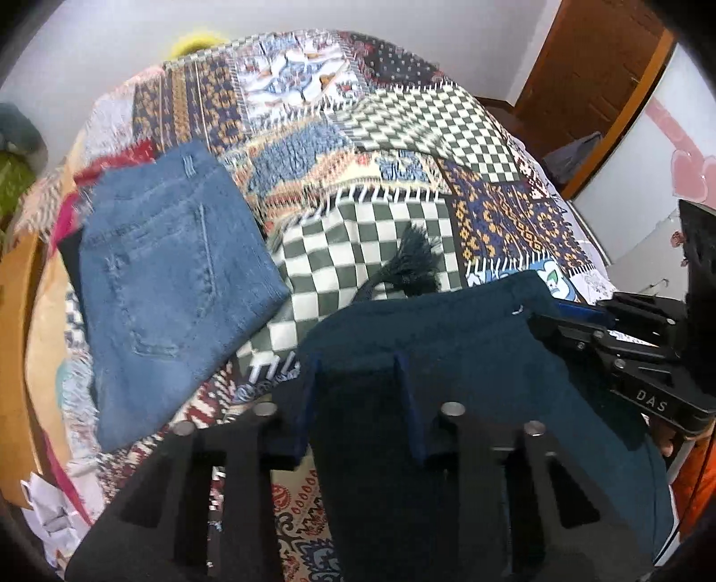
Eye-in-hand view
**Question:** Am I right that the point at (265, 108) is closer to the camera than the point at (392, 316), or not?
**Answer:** no

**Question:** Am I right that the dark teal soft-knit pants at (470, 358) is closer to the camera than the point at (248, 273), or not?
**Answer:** yes

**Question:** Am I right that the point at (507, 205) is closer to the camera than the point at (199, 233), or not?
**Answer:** no

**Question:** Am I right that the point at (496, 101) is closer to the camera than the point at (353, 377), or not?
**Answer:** no

